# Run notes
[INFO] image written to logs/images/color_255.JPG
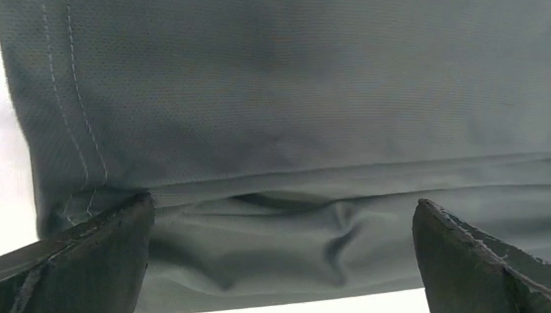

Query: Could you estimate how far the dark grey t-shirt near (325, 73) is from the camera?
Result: about 17.1 cm
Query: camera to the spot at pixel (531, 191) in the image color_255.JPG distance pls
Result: about 25.6 cm
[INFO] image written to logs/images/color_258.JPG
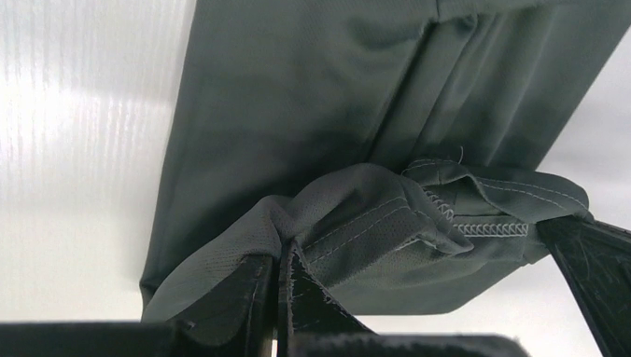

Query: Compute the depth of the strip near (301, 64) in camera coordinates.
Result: about 17.8 cm
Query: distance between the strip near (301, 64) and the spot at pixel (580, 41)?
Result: about 15.0 cm
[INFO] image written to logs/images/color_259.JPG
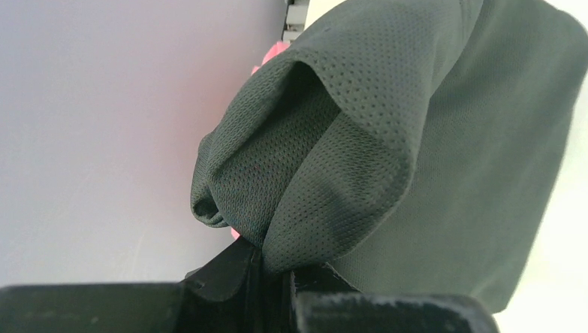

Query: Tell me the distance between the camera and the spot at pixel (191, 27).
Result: about 31.1 cm
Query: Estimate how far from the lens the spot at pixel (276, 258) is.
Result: about 9.0 cm
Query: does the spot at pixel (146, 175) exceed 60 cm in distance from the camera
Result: no
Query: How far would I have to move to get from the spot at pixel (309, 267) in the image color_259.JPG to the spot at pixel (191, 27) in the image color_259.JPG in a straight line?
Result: about 29.5 cm
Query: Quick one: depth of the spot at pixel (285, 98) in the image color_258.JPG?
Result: about 18.4 cm
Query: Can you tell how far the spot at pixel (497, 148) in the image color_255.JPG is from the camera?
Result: about 21.5 cm
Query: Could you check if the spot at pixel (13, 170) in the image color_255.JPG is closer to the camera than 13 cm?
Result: no
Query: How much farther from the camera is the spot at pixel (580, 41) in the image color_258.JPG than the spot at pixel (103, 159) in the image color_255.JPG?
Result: 4.8 cm
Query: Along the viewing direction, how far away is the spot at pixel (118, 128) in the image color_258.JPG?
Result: about 17.3 cm
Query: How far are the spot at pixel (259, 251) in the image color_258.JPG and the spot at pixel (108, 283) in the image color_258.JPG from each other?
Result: about 13.8 cm
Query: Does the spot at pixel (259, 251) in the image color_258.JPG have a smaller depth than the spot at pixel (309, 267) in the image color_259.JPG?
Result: no
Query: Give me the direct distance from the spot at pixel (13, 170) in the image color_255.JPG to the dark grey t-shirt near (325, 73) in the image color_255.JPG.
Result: about 12.7 cm
